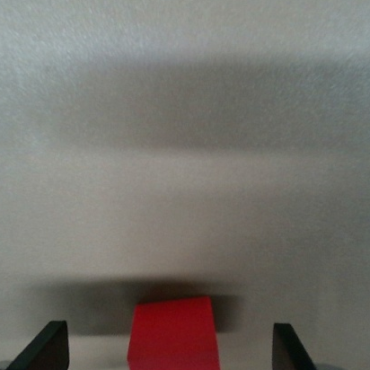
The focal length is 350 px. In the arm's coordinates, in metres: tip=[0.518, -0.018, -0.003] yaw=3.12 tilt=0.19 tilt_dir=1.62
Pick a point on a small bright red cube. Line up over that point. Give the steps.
Small bright red cube: pixel (174, 367)
Going straight down, the gripper lands at: (170, 344)
Gap right in the image: about 0.004 m
Gap up in the image: about 0.008 m (measured parallel to the ground, though from here the point appears below the landing spot)
Image right, in the arm's axes = (cos(yaw), sin(yaw)) = (cos(3.12), sin(3.12)) = (-1.000, 0.022)
Image up, in the arm's axes = (-sin(yaw), cos(yaw)) = (-0.022, -1.000)
Move = gap right * image right + gap up * image up = 0.004 * (-1.000, 0.022) + 0.008 * (-0.022, -1.000) = (-0.004, -0.008) m
Goal = tip + move = (0.518, -0.018) + (-0.004, -0.008) = (0.514, -0.026) m
Distance to move = sqrt((-0.004)^2 + (-0.008)^2) = 0.009 m
Lined up before moving (within 0.02 m)? 0.009 < 0.02, so yes
